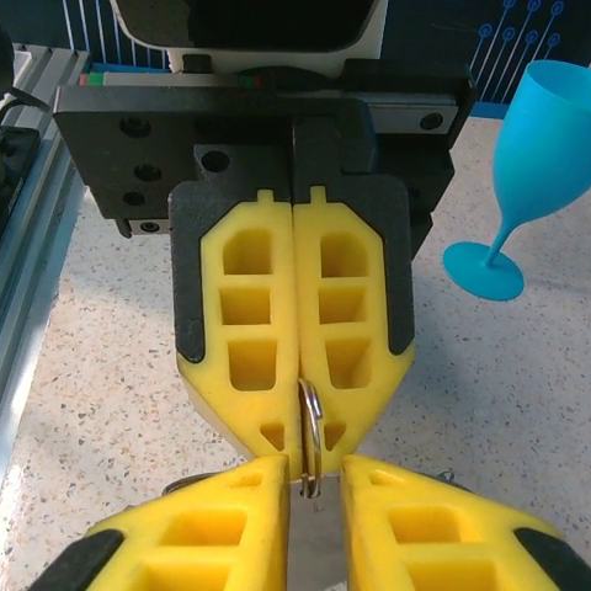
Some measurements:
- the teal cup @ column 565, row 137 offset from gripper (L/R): 15.8 cm to the right
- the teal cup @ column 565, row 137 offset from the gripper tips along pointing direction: 24.5 cm
